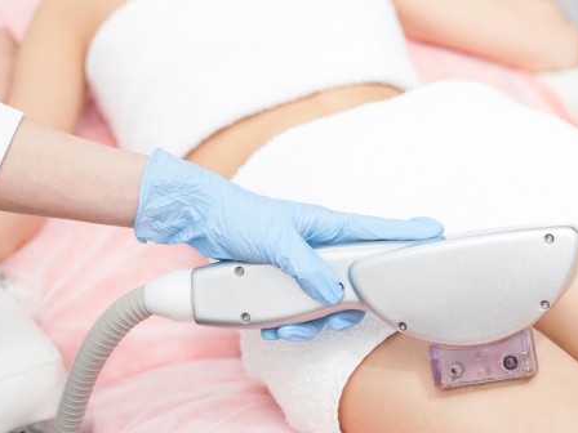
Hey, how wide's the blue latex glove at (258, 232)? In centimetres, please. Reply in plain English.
Maybe 8.9 centimeters.

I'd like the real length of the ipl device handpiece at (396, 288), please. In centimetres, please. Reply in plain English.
Probably 26.7 centimeters.

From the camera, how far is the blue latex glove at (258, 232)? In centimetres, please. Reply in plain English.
It's roughly 93.6 centimeters from the lens.

